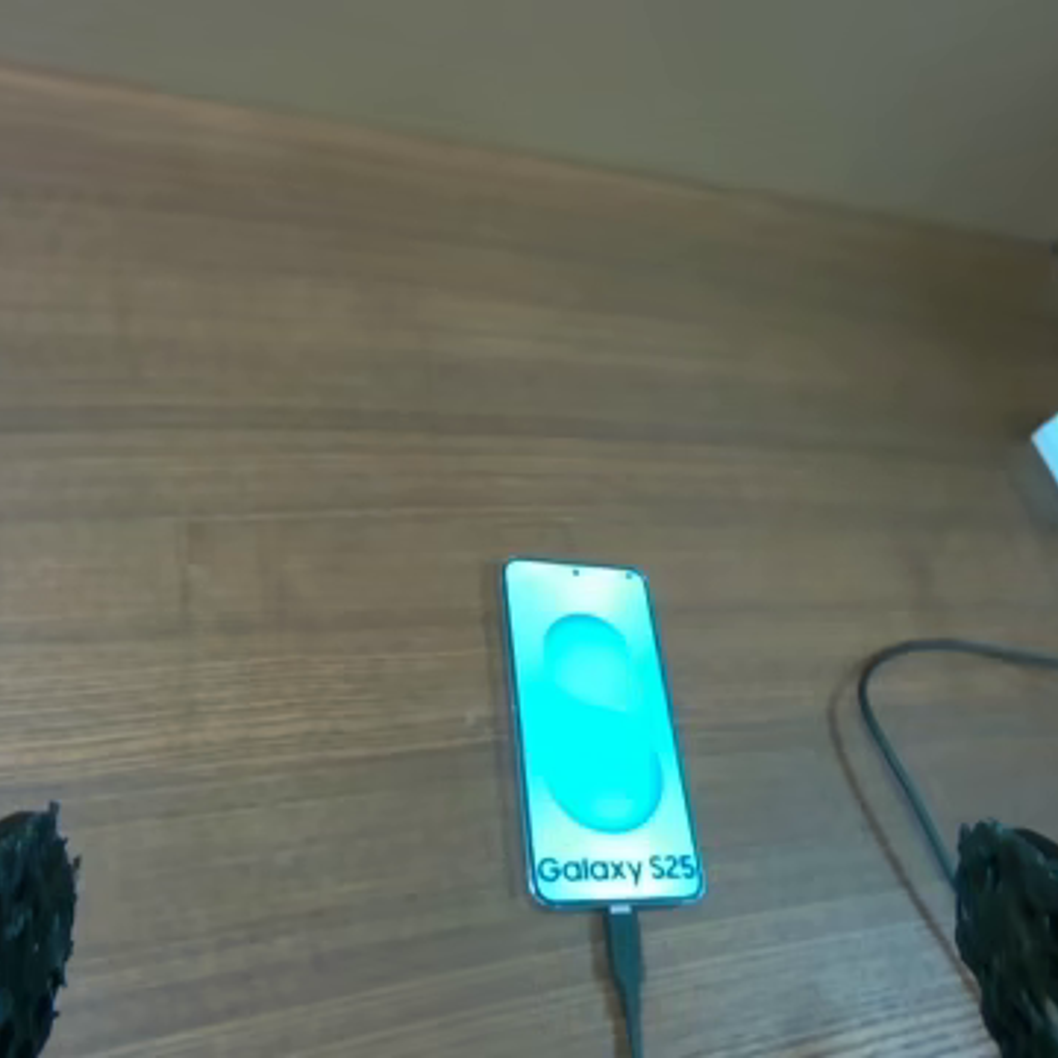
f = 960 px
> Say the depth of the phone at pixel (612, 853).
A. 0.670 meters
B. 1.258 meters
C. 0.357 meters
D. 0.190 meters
C.
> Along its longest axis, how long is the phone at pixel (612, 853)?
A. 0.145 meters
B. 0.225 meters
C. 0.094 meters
A.
